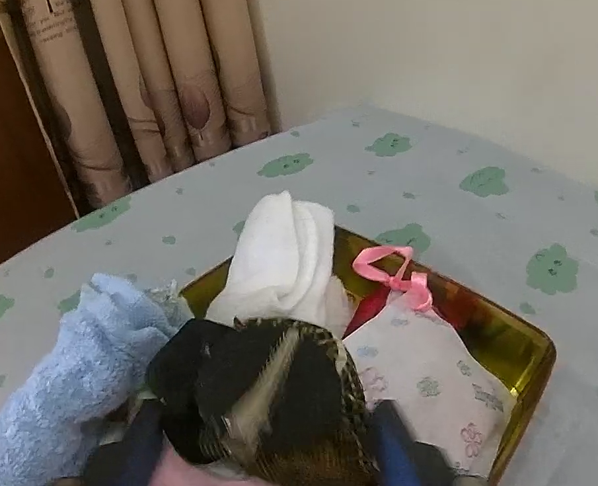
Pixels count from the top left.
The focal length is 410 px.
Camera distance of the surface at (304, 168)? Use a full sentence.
As far as I can tell, the surface at (304, 168) is 43 cm from the camera.
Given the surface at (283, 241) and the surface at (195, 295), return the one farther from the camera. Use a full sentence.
Between the surface at (283, 241) and the surface at (195, 295), the greater distance from the camera belongs to the surface at (195, 295).
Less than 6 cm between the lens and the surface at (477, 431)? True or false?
false
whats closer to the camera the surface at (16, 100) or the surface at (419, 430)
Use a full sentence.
Of the surface at (16, 100) and the surface at (419, 430), nearest the camera position is the surface at (419, 430).
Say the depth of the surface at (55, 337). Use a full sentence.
In this image, the depth of the surface at (55, 337) is roughly 25 cm.
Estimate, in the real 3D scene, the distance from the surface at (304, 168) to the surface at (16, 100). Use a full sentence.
In the real scene, the surface at (304, 168) and the surface at (16, 100) are separated by 61 cm, point to point.
